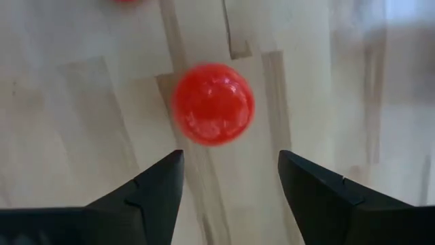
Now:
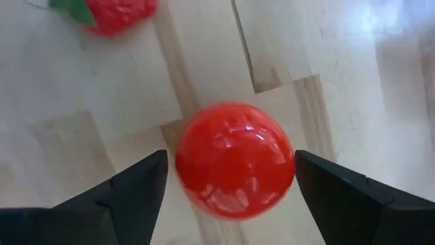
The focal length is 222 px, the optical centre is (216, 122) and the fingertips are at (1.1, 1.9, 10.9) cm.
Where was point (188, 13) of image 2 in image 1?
out of view
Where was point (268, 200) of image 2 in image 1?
[231, 132]
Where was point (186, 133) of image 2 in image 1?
[178, 84]
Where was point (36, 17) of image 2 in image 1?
out of view
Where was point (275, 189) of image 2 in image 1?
[235, 125]
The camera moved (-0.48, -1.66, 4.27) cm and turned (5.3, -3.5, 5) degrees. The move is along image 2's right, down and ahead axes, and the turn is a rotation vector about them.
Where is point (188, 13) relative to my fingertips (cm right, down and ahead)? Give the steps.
Same point in image 1: out of view, so can't triangulate
Estimated depth: about 11.6 cm
Right of the camera = (x - centre x) * depth / focal length = (188 - 216) * 11.6 / 222 = -1.5 cm
Down from the camera = (y - centre y) * depth / focal length = (13 - 122) * 11.6 / 222 = -5.7 cm
From the fingertips = (right, down, depth) - fingertips = (-1.5, -5.7, 11.6) - (1.1, 1.9, 10.9) = (-2.6, -7.6, 0.7) cm
Between the fingers? no
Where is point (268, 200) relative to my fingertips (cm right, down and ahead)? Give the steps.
Same point in image 1: (231, 132)
Lens distortion: small
Without the rotation = (231, 132) rotated by (-5.3, 3.5, -5) degrees = (247, 151)
Shift in y = 151 - 200 = -49 px
Pixels from centre = 151 - 122 = 29 px
Depth = (focal length * move down - pixels from centre * move ahead) / shift = (222 * (-1.66) - 29 * 4.27) / (-49) = (-368.52 - 123.83) / (-49) = -492.35 / (-49) = 10.0 cm
Right of the camera = (x - centre x) * depth / focal length = (268 - 216) * 10.0 / 222 = 2.3 cm
Down from the camera = (y - centre y) * depth / focal length = (200 - 122) * 10.0 / 222 = 3.5 cm
From the fingertips = (right, down, depth) - fingertips = (2.3, 3.5, 10.0) - (1.1, 1.9, 10.9) = (1.2, 1.6, -0.9) cm
Between the fingers? maybe
